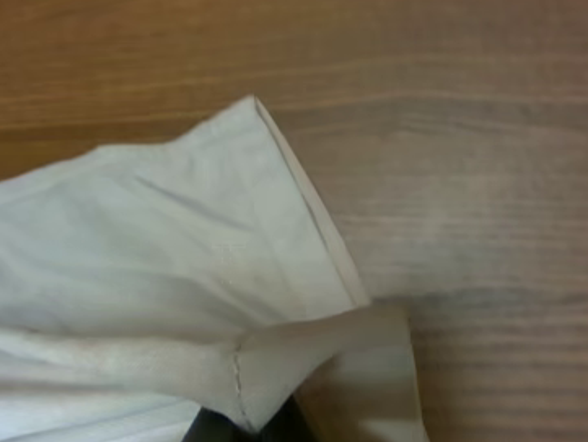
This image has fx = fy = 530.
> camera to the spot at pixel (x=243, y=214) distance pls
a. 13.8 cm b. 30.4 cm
b
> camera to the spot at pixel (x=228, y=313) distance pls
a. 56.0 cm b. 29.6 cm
b
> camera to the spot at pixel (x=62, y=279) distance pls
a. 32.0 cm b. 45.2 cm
a
